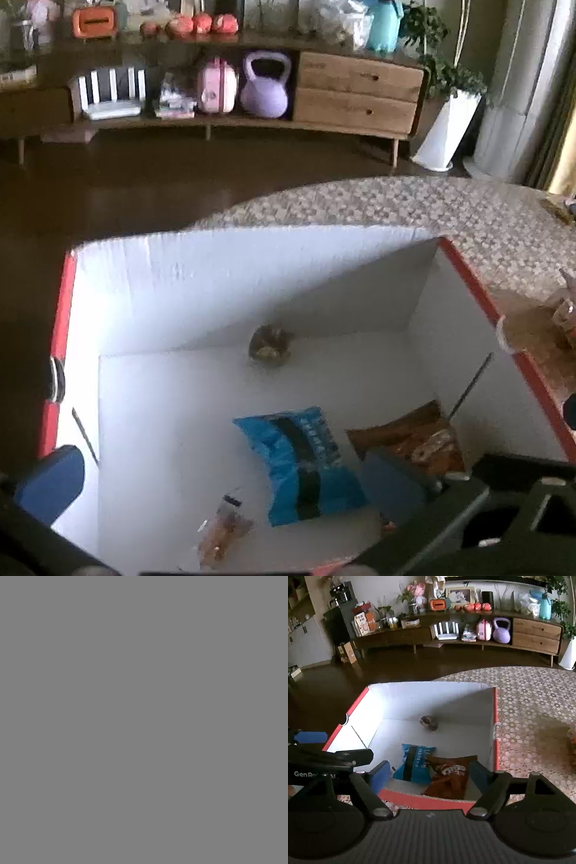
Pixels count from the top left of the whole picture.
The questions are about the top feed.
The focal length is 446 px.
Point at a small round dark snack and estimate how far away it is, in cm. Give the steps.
Location: (270, 344)
Opposite edges: (263, 363), (277, 326)
Span in pixels = √((277 − 263)² + (363 − 326)²) = 40 px
True span ≈ 3.1 cm
Depth = focal length × true span / span in pixels = 446 × 3.1 / 40 = 34.6 cm
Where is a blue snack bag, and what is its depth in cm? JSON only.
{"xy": [296, 465], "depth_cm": 25.4}
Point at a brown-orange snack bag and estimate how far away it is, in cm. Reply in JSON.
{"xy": [416, 442], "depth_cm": 24.9}
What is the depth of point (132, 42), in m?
1.299
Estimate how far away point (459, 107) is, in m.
1.422
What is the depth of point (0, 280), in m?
1.164
